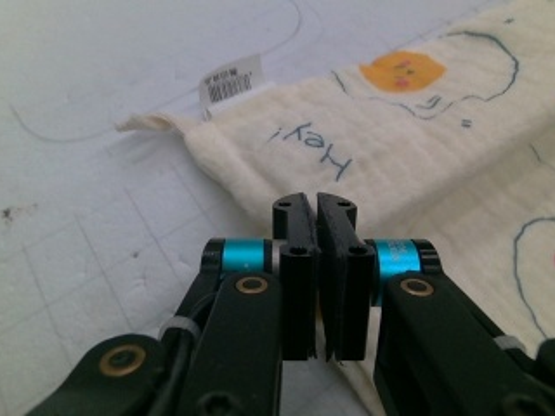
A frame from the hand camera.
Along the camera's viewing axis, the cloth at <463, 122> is one hundred thirty-seven millimetres out.
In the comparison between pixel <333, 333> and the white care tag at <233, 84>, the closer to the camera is pixel <333, 333>.
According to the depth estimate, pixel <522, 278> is one hundred twenty-eight millimetres from the camera.
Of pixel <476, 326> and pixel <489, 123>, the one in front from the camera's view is pixel <476, 326>.
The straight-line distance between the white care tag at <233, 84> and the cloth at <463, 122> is ninety-five millimetres.
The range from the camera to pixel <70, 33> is one hundred eighty-five millimetres.
